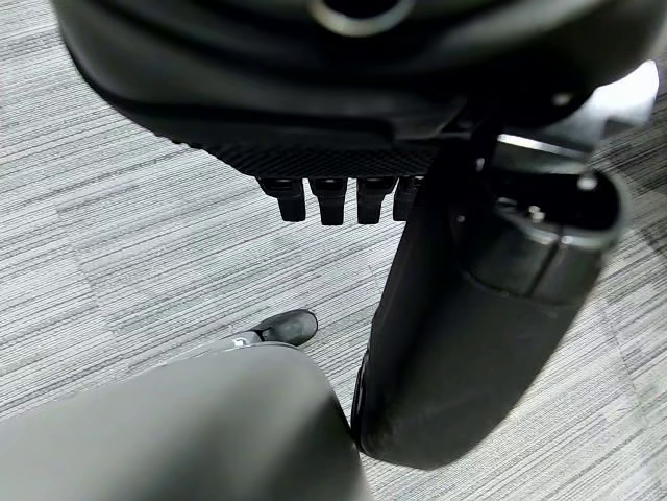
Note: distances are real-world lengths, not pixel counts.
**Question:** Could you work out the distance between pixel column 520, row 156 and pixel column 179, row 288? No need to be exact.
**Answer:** 67cm

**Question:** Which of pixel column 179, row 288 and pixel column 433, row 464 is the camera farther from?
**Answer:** Pixel column 179, row 288

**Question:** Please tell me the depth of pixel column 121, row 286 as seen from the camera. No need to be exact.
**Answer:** 59cm

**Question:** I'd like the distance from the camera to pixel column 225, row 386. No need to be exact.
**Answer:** 13cm

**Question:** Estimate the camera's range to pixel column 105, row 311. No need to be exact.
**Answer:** 58cm

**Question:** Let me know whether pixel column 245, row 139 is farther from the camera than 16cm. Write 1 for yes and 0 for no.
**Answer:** 0

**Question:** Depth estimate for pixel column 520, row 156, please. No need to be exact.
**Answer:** 5cm

